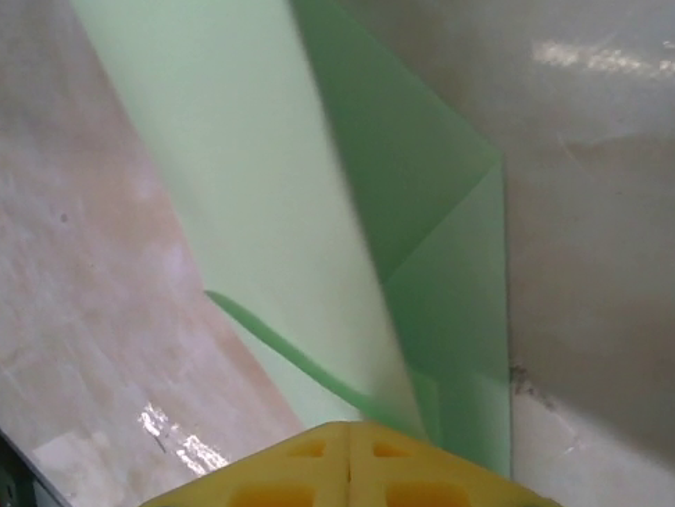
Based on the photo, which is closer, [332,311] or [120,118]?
[332,311]

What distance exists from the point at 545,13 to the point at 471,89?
0.054 feet

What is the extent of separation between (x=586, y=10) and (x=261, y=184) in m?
0.079

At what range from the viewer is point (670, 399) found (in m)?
0.086

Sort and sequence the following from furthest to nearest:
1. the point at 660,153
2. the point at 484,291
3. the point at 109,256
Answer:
the point at 109,256 → the point at 484,291 → the point at 660,153

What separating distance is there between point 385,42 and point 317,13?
0.66 inches

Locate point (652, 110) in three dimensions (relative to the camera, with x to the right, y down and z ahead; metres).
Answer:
(0.046, -0.021, 0.077)

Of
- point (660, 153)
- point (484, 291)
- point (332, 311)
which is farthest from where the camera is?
point (332, 311)

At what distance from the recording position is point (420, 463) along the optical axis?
7.5cm

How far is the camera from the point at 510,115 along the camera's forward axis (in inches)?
3.56

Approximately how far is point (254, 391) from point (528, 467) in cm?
8.0

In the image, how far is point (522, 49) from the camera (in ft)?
0.283

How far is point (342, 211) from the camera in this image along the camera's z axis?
0.387 feet

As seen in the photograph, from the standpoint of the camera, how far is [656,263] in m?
0.082

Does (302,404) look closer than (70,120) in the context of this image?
Yes

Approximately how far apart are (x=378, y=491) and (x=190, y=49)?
0.112 metres

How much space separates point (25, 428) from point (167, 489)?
0.469 feet

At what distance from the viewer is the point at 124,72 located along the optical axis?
0.156m

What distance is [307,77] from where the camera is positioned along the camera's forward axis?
113 mm

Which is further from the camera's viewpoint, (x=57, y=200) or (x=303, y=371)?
(x=57, y=200)

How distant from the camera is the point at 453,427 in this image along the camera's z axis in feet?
0.373

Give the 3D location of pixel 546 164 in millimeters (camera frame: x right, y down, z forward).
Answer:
(34, -15, 89)

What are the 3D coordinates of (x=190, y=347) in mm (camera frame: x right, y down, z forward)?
(-46, 30, 173)
